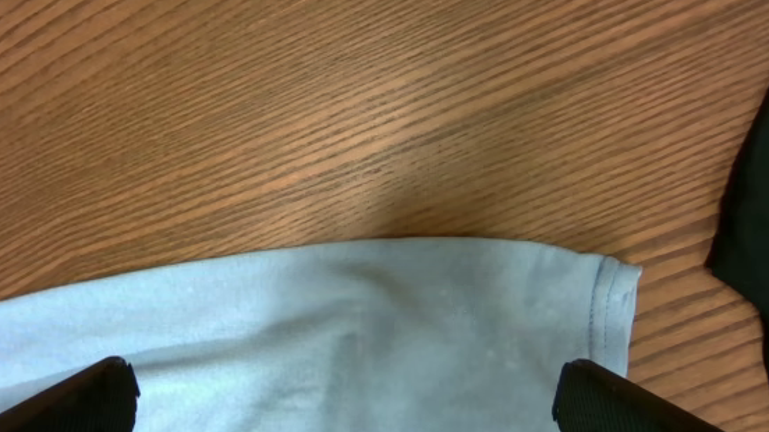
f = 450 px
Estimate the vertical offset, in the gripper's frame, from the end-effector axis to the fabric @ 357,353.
8.5 cm down
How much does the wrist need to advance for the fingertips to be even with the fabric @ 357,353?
Approx. 10.6 cm
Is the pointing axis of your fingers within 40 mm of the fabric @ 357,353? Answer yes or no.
No
